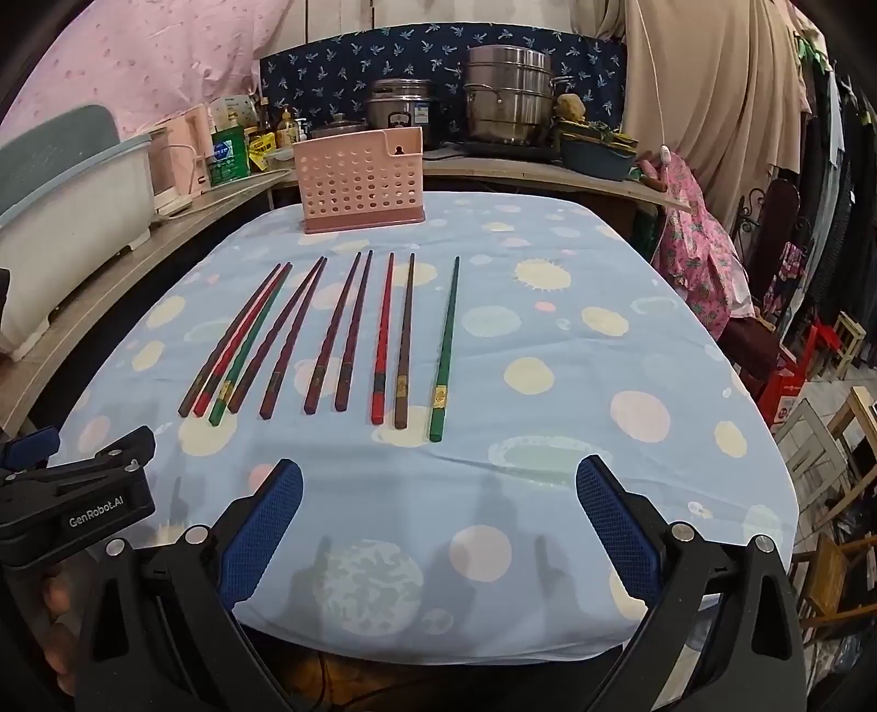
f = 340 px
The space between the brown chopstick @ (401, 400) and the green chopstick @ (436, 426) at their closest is 0.6 in.
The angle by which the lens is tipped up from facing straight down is 49°.
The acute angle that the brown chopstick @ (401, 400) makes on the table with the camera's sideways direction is 88°.
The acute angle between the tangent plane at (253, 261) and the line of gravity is 90°.
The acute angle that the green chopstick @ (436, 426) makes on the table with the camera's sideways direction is 85°.
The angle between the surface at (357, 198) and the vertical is 1°.
